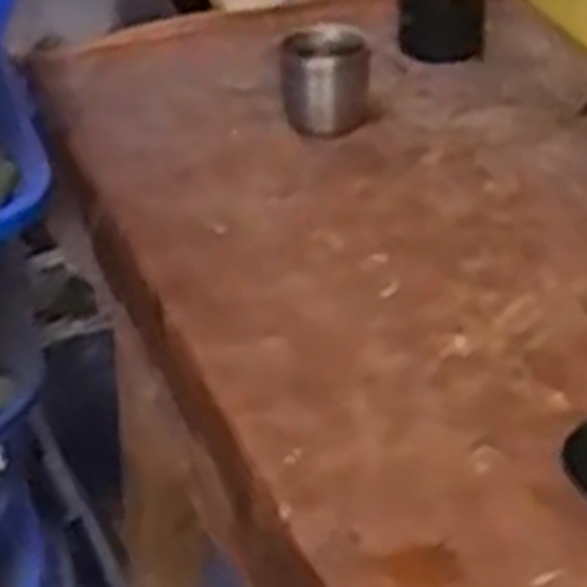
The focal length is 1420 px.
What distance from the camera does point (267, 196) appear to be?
92.0 centimetres

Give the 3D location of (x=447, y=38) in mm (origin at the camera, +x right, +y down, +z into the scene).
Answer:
(116, -194, 1082)

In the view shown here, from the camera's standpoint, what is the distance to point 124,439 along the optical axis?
3.383 feet

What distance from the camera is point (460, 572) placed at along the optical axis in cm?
64.1

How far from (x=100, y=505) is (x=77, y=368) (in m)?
0.146

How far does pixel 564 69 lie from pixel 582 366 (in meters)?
0.367

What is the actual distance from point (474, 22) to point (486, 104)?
0.091 m

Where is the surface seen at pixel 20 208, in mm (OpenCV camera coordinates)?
(-180, -56, 929)

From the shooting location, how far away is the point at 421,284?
0.823 metres

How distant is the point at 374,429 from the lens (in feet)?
2.359

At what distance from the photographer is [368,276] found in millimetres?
828

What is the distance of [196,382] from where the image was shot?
30.09 inches

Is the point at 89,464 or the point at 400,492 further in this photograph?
the point at 89,464

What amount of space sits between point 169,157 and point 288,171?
84mm

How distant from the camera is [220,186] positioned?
3.041 ft

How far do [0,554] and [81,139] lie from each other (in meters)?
0.345

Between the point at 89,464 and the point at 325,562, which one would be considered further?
the point at 89,464

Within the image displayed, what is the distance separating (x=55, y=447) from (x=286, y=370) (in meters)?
0.720

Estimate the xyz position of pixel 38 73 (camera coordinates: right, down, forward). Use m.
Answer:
(-0.198, -0.171, 1.086)

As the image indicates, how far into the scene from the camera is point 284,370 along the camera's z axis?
0.757 metres
